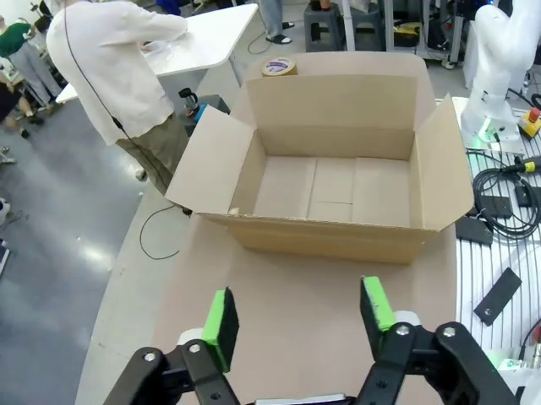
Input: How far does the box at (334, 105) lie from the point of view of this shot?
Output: 23.1 in
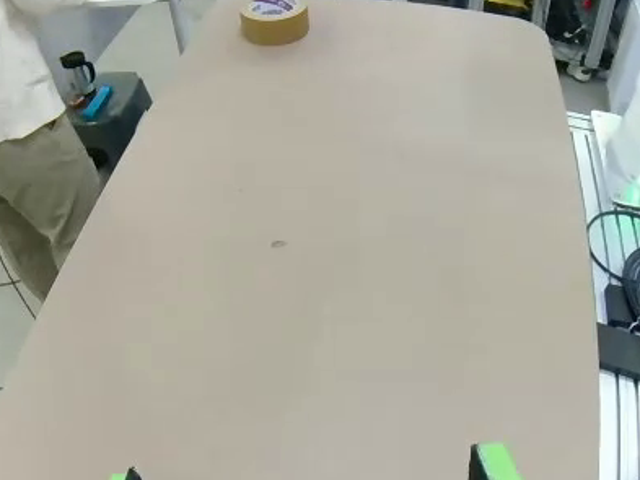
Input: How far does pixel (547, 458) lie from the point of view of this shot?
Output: 19.2 in
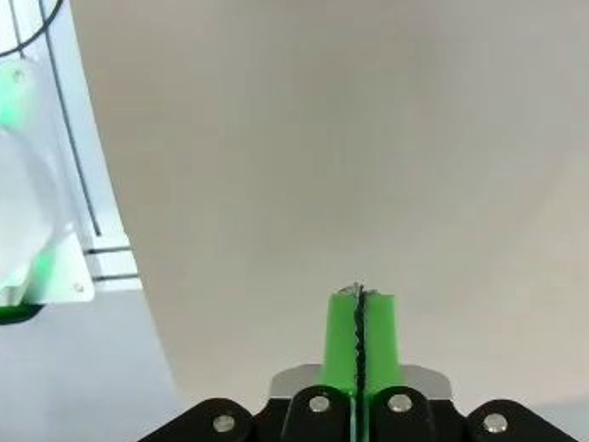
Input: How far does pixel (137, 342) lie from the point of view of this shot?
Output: 58.2 in
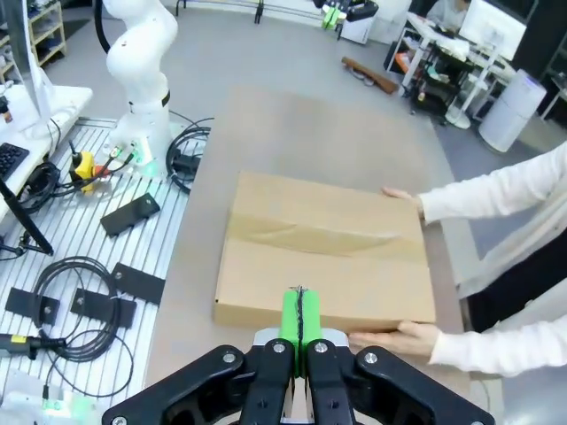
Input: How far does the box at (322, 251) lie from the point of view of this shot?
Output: 19.6 in
